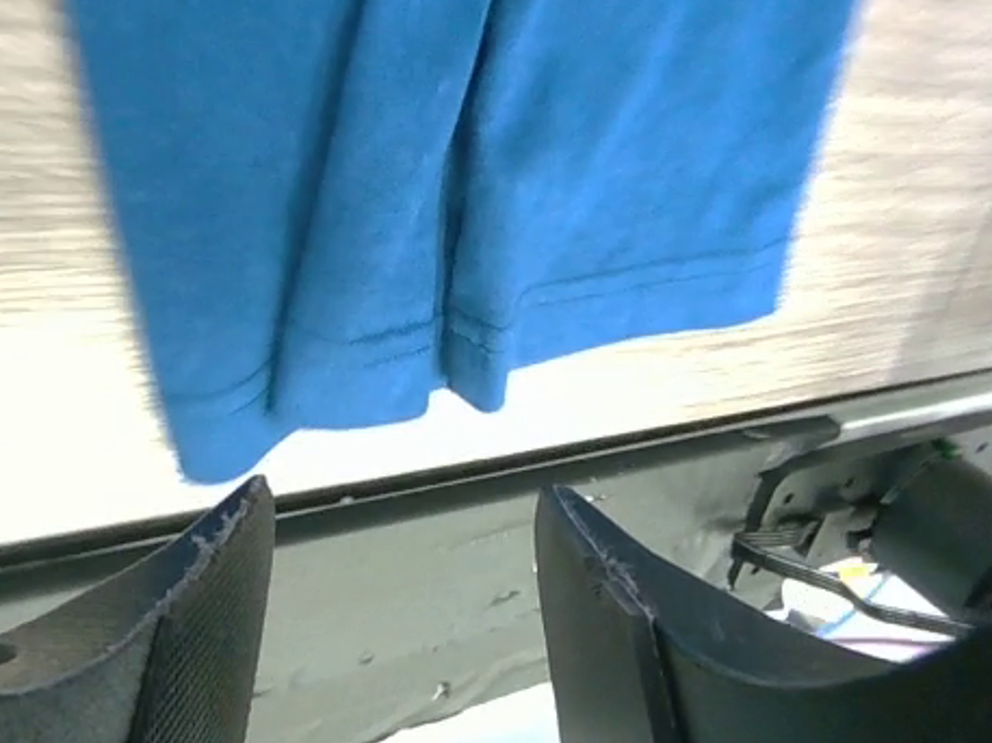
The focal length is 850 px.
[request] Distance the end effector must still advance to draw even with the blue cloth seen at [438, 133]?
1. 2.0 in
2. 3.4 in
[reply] 2. 3.4 in
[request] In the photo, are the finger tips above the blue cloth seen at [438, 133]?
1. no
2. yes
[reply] 1. no
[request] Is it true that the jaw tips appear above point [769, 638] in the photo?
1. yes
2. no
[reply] 1. yes
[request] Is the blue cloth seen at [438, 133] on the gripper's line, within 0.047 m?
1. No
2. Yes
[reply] 2. Yes
